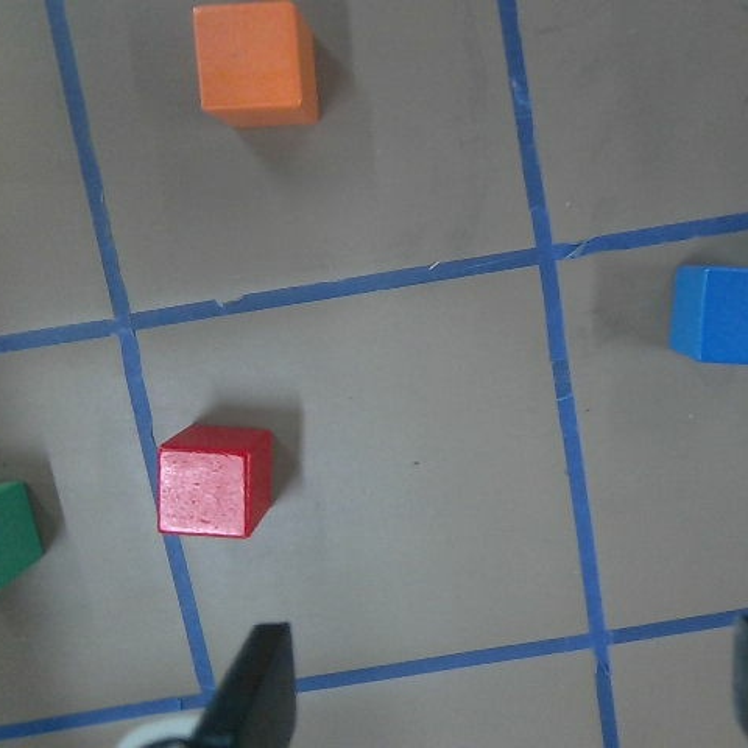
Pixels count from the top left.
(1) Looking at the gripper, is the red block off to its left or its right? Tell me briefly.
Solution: Confirmed: left.
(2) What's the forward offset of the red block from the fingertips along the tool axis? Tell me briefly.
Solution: 0.216 meters ahead.
